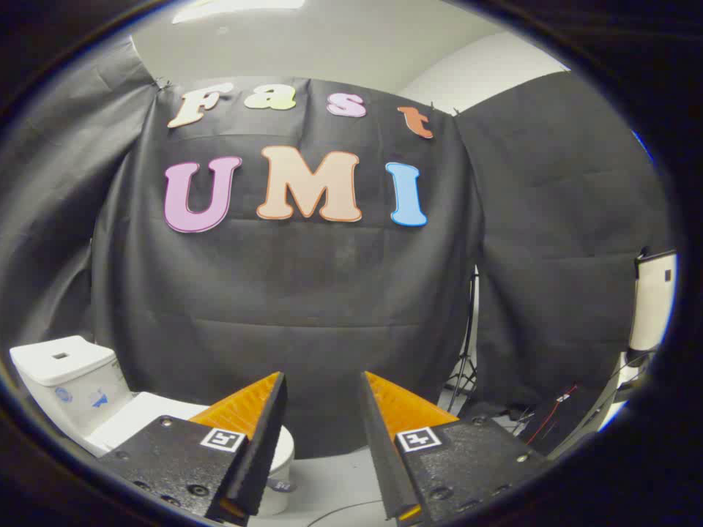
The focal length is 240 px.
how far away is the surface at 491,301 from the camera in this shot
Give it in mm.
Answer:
About 972 millimeters
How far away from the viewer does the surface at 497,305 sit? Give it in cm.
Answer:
About 94.8 centimeters
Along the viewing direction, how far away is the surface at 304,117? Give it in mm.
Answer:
About 916 millimeters
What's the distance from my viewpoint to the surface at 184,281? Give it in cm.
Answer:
About 66.5 centimeters
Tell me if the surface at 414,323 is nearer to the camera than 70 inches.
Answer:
Yes
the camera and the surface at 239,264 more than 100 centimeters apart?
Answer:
No
